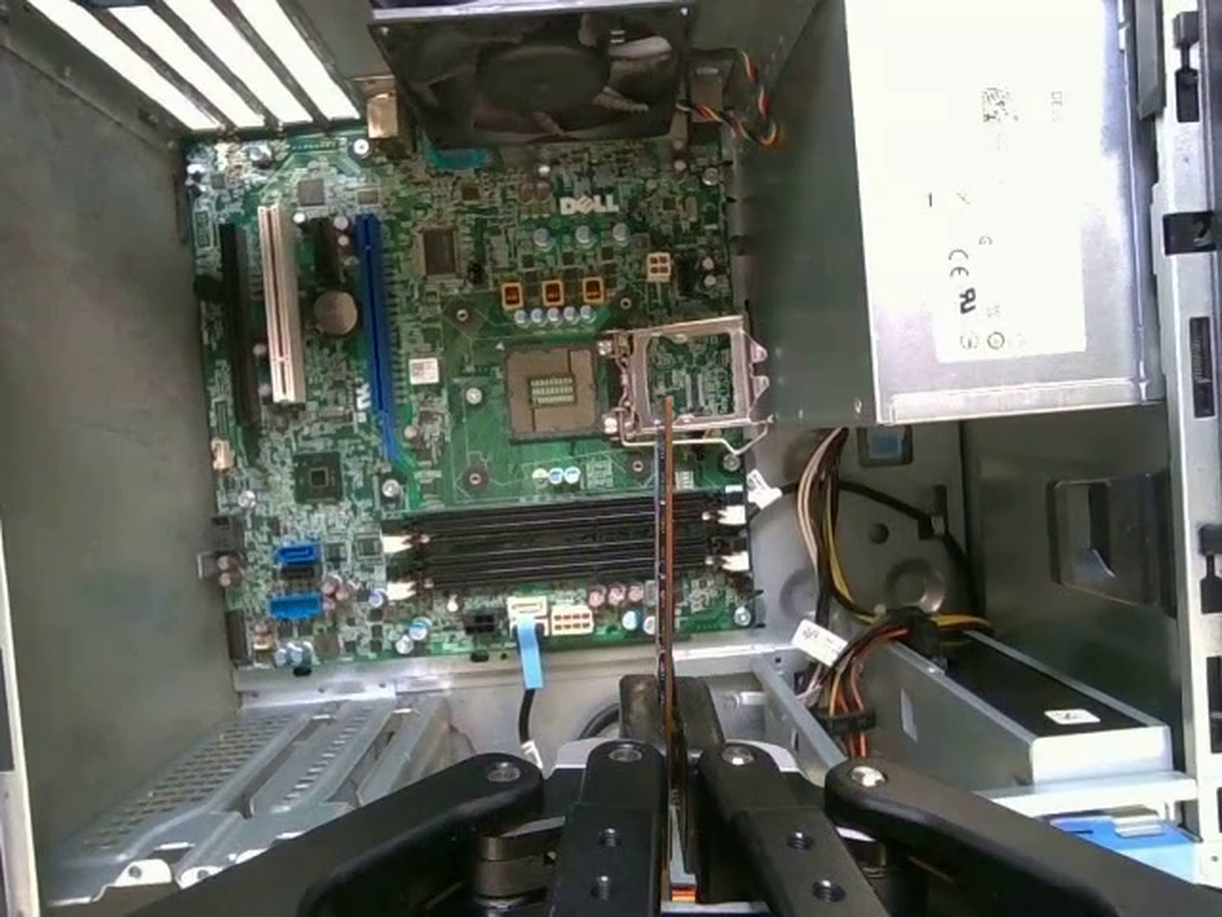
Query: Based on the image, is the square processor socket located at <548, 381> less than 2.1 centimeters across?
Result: No
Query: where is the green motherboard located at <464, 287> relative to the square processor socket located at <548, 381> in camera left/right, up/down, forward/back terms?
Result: Left 3.8 centimeters, up 4.3 centimeters, back 0.1 centimeters
